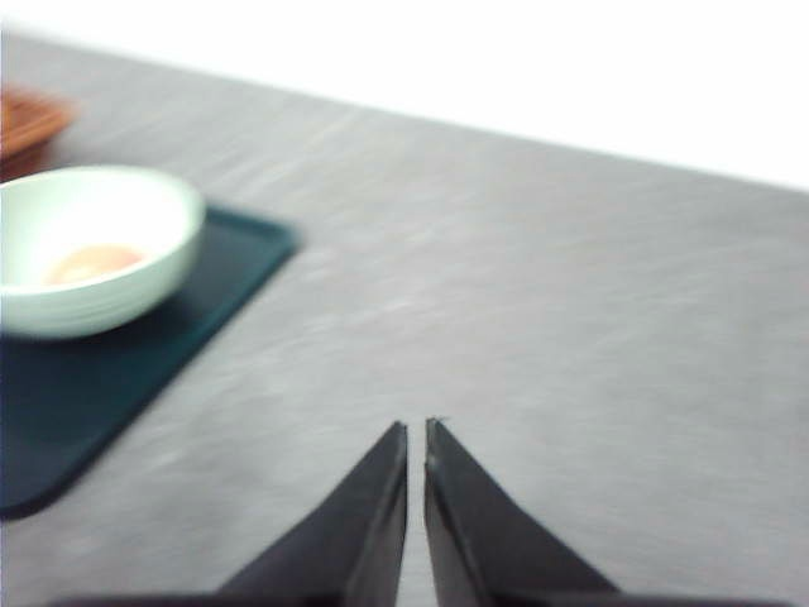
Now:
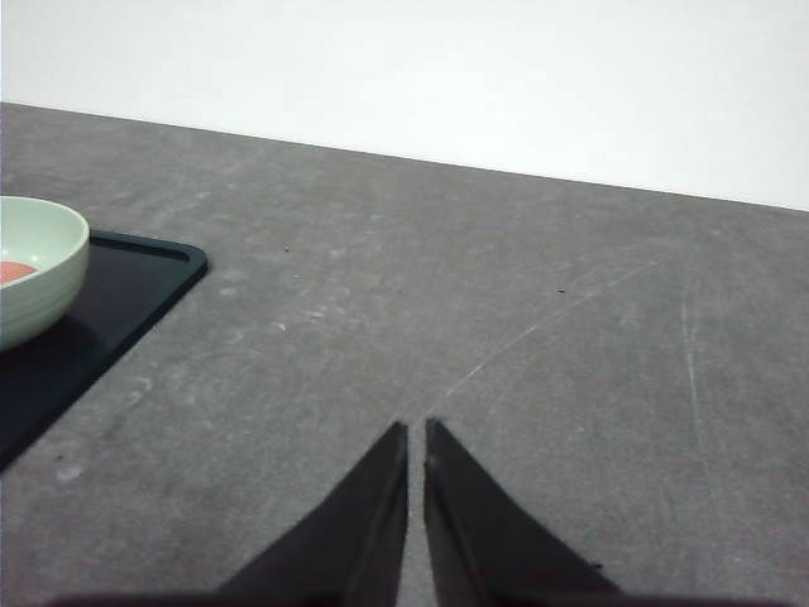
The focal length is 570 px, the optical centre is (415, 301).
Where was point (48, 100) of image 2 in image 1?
[145, 52]
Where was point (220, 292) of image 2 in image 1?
[308, 274]
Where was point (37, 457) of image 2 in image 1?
[139, 436]
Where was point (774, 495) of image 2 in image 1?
out of view
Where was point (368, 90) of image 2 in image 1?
[461, 57]
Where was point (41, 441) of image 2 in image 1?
[140, 423]
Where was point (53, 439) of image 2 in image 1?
[152, 421]
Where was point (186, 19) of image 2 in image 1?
out of view
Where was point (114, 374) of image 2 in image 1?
[209, 356]
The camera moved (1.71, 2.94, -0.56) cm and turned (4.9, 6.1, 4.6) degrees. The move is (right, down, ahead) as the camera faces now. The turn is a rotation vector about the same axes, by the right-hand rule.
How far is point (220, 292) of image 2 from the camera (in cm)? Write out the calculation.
Match in image 1: (308, 274)
Lens distortion: small
With the camera's turn undone = (308, 274) rotated by (-4.9, -6.1, -4.6) degrees = (244, 334)
Parallax in y = 334 - 292 = 42 px
Pixels from centre = 334 - 301 = 33 px
Depth = (focal length * move down - pixels from centre * move ahead) / parallax = (570 * 2.94 - 33 * (-0.56)) / 42 = (1675.8 - (-18.48)) / 42 = 1694.28 / 42 = 40.3 cm
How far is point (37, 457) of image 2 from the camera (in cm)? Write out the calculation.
Match in image 1: (139, 436)
Lens distortion: small
With the camera's turn undone = (139, 436) rotated by (-4.9, -6.1, -4.6) degrees = (66, 525)
Parallax in y = 525 - 457 = 68 px
Pixels from centre = 525 - 301 = 224 px
Depth = (focal length * move down - pixels from centre * move ahead) / parallax = (570 * 2.94 - 224 * (-0.56)) / 68 = (1675.8 - (-125.44)) / 68 = 1801.24 / 68 = 26.5 cm
